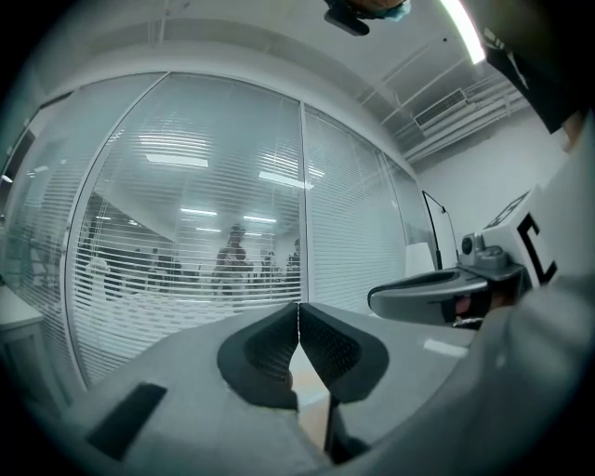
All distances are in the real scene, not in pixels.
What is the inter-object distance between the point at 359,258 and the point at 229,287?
69.1 centimetres

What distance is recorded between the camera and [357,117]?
1.327 metres

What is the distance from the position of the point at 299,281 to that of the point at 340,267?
24.4cm

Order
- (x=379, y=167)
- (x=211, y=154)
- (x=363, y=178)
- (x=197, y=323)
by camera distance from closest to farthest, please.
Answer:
1. (x=197, y=323)
2. (x=211, y=154)
3. (x=363, y=178)
4. (x=379, y=167)

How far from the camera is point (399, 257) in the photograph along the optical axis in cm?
100.0

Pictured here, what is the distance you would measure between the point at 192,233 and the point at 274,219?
33.4 cm

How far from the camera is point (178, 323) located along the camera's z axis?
35.2 cm

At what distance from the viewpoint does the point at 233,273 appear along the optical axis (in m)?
0.488

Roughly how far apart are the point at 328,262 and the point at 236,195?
0.526 metres

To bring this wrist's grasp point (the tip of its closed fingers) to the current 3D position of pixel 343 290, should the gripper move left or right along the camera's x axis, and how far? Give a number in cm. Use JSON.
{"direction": "right", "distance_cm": 22.8}

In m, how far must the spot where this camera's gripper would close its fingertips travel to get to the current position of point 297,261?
0.510

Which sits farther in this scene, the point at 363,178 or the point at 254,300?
the point at 363,178

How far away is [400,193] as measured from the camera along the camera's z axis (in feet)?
4.227

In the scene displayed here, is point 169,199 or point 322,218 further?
point 322,218

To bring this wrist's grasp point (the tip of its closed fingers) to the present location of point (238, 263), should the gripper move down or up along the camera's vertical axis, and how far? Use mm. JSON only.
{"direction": "down", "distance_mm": 55}

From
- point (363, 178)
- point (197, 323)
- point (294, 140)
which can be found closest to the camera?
point (197, 323)

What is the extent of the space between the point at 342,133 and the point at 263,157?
34.93 inches

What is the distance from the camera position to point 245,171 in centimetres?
59.3

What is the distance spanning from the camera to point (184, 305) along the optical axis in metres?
0.380

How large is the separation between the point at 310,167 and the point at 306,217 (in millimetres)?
322

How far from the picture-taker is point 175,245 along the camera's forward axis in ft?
1.341

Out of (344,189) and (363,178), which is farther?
(363,178)

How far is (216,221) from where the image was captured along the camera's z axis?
49.5 cm

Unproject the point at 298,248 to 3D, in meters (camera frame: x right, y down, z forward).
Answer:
(0.004, 0.062, 0.634)

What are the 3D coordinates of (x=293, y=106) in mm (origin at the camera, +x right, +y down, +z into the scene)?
(-36, -1004, 865)

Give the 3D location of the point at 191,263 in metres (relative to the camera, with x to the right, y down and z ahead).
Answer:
(-0.378, 0.101, 0.426)

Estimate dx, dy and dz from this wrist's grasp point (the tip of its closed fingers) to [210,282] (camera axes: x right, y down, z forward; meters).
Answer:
(-0.321, 0.116, 0.333)
